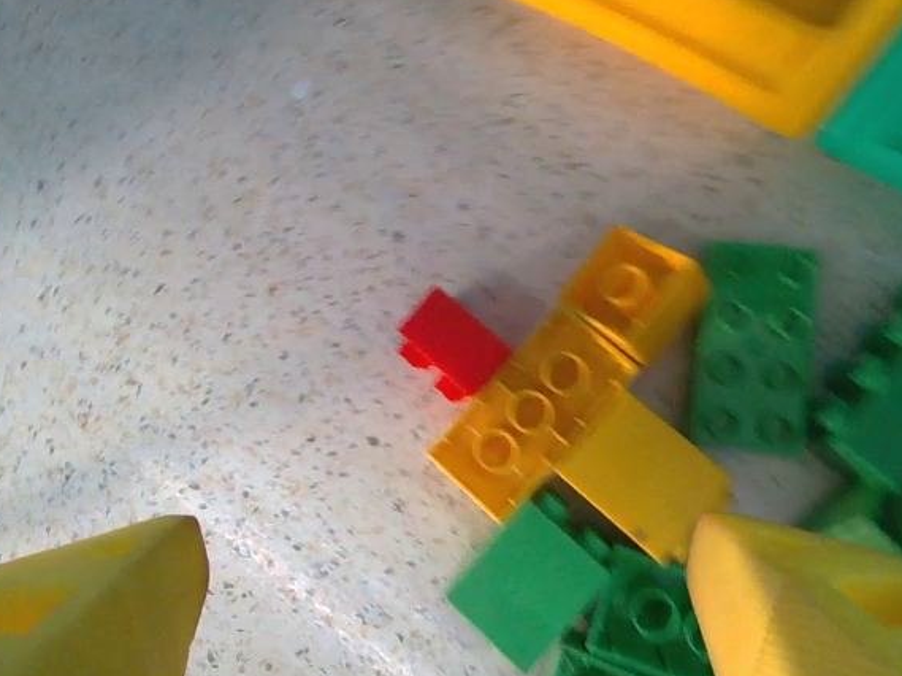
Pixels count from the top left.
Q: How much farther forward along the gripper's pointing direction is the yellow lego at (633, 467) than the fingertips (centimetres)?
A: 7.1 centimetres.
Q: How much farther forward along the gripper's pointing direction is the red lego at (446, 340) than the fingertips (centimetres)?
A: 9.9 centimetres.
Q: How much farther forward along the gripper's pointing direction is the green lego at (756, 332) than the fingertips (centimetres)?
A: 9.7 centimetres.
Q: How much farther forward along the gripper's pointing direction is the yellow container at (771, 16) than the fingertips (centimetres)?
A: 12.2 centimetres.
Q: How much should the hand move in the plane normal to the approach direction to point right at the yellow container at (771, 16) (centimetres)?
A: Right by 9.1 centimetres, up by 7.1 centimetres.
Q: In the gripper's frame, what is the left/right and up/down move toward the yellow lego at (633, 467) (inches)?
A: Right by 2.1 inches, down by 1.8 inches.
